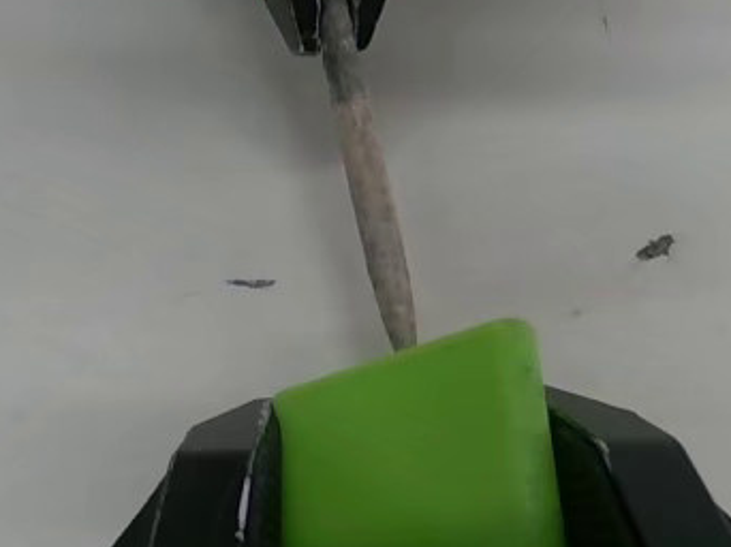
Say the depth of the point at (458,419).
3.1 inches
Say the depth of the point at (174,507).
2.7 inches
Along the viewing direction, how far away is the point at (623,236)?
5.6 inches
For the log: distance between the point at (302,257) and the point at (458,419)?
2.1 inches
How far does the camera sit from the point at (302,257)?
5.0 inches
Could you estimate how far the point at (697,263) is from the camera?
5.6 inches
